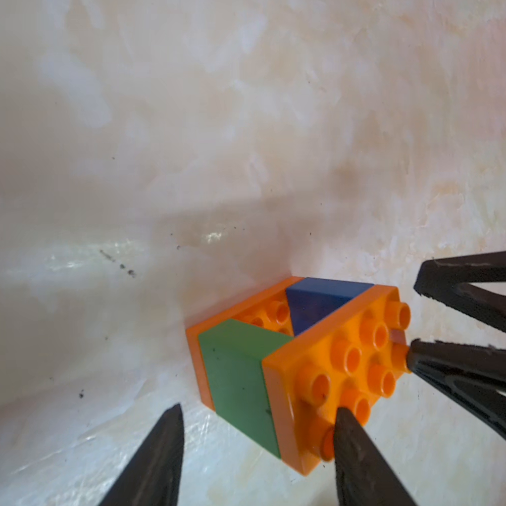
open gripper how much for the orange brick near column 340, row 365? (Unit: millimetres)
About 33 millimetres
